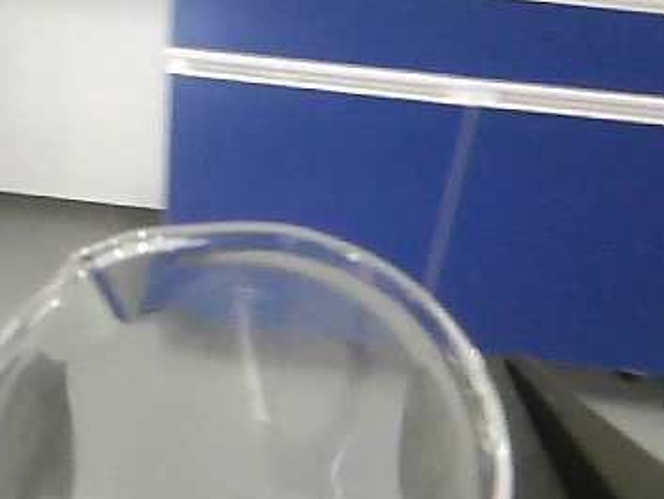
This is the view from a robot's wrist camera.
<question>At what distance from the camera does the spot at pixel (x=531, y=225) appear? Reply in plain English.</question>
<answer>1.32 m from the camera.</answer>
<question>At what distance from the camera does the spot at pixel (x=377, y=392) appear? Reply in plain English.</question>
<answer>0.12 m from the camera.</answer>
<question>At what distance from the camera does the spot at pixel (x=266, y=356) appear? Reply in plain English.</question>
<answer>0.12 m from the camera.</answer>
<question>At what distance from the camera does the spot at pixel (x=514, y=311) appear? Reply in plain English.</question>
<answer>1.42 m from the camera.</answer>
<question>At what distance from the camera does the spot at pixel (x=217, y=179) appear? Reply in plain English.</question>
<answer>1.27 m from the camera.</answer>
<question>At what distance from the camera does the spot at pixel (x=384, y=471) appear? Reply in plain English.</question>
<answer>0.12 m from the camera.</answer>
